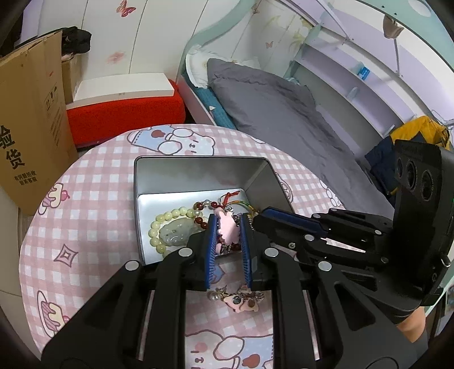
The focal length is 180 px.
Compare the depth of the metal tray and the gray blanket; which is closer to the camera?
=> metal tray
